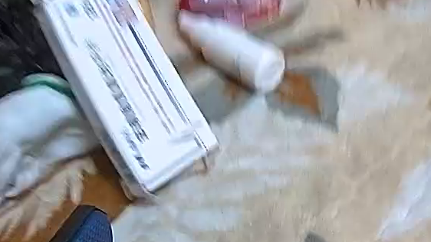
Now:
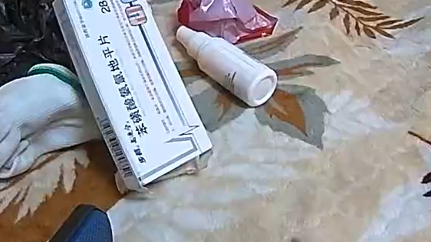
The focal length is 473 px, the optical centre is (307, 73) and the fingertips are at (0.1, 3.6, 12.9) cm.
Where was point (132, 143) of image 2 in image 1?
[132, 149]
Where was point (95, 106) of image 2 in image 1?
[90, 114]
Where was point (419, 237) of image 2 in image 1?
out of view
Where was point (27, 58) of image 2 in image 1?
[25, 70]
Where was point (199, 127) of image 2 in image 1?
[201, 124]
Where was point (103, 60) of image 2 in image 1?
[93, 66]
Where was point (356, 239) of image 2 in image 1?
[376, 227]
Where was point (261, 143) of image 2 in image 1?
[273, 131]
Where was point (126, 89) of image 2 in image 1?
[120, 93]
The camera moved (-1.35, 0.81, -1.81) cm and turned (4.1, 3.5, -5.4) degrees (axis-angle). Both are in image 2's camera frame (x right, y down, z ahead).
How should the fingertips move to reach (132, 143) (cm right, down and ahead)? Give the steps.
Same point in image 1: (132, 149)
Lens distortion: noticeable, but triangulation still works here
With the camera's turn undone = (132, 149) rotated by (-4.1, -3.5, 5.4) degrees = (87, 168)
Disparity in x = 87 − 132 = -45 px
Pixels from centre = 87 − 307 = -220 px
Depth = (focal length × move right − pixels from centre × move ahead) ÷ disparity = (473 × (-1.35) − (-220) × (-1.81)) ÷ (-45) = (-638.55 − 398.2) ÷ (-45) = -1036.75 ÷ (-45) = 23.0 cm
Right of the camera ≈ -9.1 cm
Down from the camera ≈ 3.6 cm
Offset = (right, down, depth) − fingertips = (-9.1, 3.6, 23.0) − (0.1, 3.6, 12.9) = (-9.2, 0.0, 10.1) cm
Between the fingers? no
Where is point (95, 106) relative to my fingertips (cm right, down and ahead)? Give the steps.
Same point in image 1: (90, 114)
Lens distortion: noticeable, but triangulation still works here
With the camera's turn undone = (90, 114) rotated by (-4.1, -3.5, 5.4) degrees = (48, 127)
Disparity in x = 48 − 95 = -47 px
Pixels from centre = 48 − 307 = -259 px
Depth = (focal length × move right − pixels from centre × move ahead) ÷ disparity = (473 × (-1.35) − (-259) × (-1.81)) ÷ (-47) = (-638.55 − 468.79) ÷ (-47) = -1107.34 ÷ (-47) = 23.6 cm
Right of the camera ≈ -11.4 cm
Down from the camera ≈ 1.7 cm
Offset = (right, down, depth) − fingertips = (-11.4, 1.7, 23.6) − (0.1, 3.6, 12.9) = (-11.5, -1.9, 10.7) cm
Between the fingers? no
